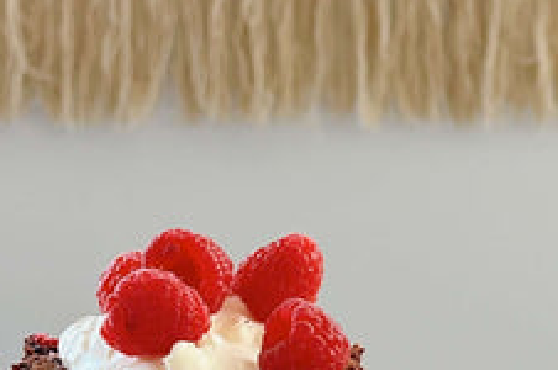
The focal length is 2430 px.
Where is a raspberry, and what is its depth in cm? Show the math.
Position in the image: (154, 314)
Edges: (104, 321), (206, 307)
Size in pixels = √((206 - 104)² + (321 - 307)²) = 103 px
Real size ≈ 2.2 cm
Distance = focal length × real size / size in pixels = 2430 × 2.2 / 103 = 51.9 cm
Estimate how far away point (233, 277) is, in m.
0.568
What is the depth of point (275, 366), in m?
0.531
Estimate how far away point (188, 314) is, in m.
0.530
